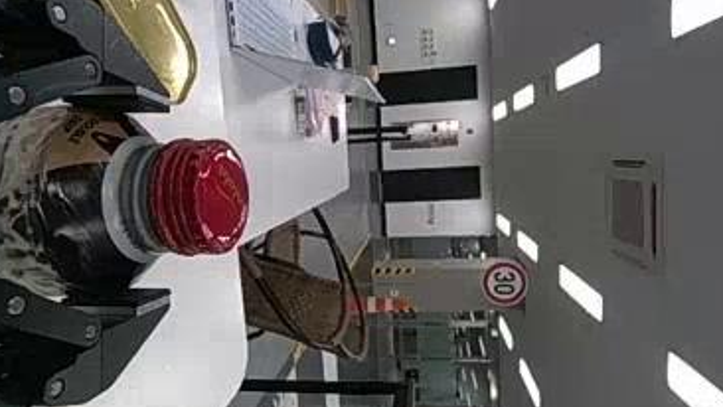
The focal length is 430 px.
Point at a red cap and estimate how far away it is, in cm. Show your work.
Position in the image: (200, 180)
Opposite edges: (199, 141), (199, 253)
Apparent size = 253 − 141 = 112 px
Actual size ≈ 3.5 cm
Depth = focal length × actual size ÷ apparent size = 430 × 3.5 ÷ 112 = 13.4 cm
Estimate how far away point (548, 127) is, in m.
5.447
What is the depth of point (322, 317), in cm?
131.9
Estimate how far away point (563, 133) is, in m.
4.929
